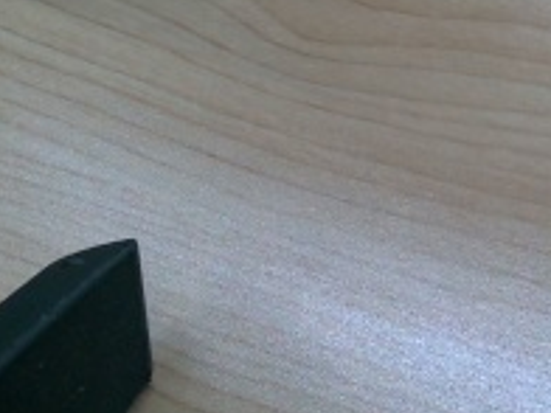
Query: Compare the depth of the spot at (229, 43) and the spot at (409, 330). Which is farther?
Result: the spot at (229, 43)
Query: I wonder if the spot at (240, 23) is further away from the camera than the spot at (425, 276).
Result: yes
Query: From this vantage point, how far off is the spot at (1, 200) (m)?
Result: about 0.157 m
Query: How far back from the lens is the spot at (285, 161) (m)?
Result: about 0.154 m
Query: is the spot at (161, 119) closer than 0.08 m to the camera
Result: no
